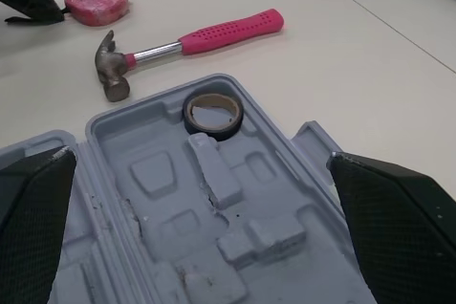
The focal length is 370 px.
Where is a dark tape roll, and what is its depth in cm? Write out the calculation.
Location: (226, 131)
Opposite edges: (183, 108), (240, 122)
Apparent size = √((240 - 183)² + (122 - 108)²) = 59 px
True size ≈ 4.3 cm
Distance from the camera = focal length · true size / apparent size = 370 · 4.3 / 59 = 27.0 cm
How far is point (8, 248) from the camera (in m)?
0.062
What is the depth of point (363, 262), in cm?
8.6
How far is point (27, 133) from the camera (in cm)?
28.5
